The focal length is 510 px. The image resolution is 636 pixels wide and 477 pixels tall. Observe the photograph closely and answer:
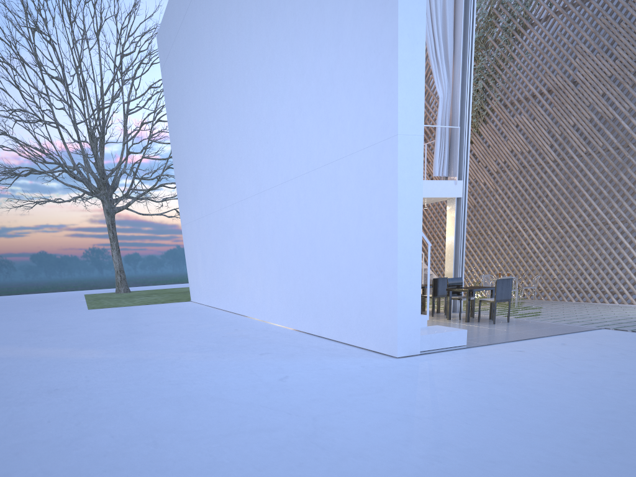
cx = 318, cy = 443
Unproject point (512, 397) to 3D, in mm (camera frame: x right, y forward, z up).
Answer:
(969, 2550, 234)

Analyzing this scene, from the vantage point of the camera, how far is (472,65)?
204 inches

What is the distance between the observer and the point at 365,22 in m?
3.24

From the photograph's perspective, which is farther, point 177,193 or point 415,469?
point 177,193

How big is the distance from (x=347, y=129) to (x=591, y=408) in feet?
8.87

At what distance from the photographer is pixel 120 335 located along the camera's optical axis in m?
5.71

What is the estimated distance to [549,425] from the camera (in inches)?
83.8

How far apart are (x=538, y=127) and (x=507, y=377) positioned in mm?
5301

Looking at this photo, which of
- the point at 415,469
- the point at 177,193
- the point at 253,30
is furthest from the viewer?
the point at 177,193

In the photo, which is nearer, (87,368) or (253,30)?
(87,368)

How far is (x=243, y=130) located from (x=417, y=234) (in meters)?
3.40

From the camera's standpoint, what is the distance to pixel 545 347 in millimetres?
3739

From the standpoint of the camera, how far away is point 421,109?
10.4ft

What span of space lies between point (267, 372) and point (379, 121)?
1766 millimetres

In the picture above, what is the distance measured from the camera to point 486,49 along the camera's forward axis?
269 inches

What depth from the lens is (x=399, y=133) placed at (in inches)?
124

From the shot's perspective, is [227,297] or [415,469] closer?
[415,469]

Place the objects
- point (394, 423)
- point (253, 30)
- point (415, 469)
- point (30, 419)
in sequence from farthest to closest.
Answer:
point (253, 30), point (30, 419), point (394, 423), point (415, 469)

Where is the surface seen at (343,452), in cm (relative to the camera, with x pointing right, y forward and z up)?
(10, 195, -3)

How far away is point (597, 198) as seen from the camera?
6058mm

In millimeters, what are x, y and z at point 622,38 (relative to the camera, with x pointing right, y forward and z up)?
(3229, 5416, 4301)

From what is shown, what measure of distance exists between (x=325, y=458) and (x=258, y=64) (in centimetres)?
484

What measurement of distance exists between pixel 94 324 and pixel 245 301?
2098 mm
